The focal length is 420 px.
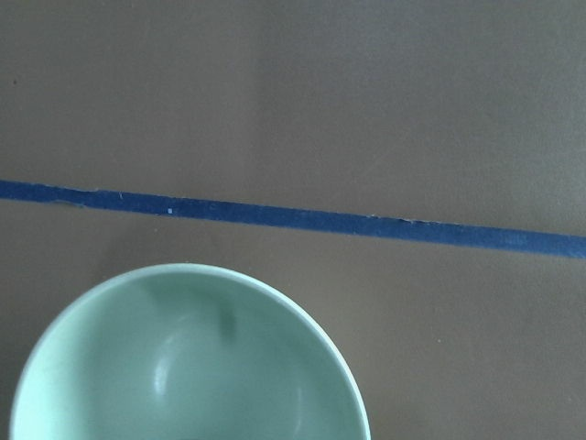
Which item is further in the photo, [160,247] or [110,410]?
[160,247]

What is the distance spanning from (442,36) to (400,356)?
0.529ft

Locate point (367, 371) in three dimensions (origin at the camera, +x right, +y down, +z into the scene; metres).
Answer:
(0.037, 0.076, 0.211)

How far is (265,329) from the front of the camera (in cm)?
20.0

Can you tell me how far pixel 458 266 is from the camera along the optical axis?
20.8cm

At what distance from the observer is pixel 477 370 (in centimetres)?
20.6

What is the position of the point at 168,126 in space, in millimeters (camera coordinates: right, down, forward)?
(-66, -48, 224)

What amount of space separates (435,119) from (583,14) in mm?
88

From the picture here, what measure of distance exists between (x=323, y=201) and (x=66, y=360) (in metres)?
0.137

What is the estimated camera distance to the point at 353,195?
0.214 m

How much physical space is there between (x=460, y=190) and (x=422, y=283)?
0.163ft

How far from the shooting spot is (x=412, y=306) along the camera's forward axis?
0.209 metres

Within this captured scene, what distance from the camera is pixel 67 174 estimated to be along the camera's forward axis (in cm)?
22.9

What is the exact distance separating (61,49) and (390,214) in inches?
7.85

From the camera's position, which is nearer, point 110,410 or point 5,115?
point 110,410

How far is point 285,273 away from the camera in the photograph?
0.708 ft

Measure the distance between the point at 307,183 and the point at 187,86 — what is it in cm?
8.2

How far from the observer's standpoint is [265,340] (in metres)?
0.202

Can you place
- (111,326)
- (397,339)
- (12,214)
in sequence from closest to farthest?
(111,326)
(397,339)
(12,214)

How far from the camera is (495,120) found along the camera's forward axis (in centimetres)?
20.8

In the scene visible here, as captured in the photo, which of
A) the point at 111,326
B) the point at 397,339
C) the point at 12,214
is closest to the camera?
the point at 111,326

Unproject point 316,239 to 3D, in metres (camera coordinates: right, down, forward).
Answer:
(0.012, 0.011, 0.215)
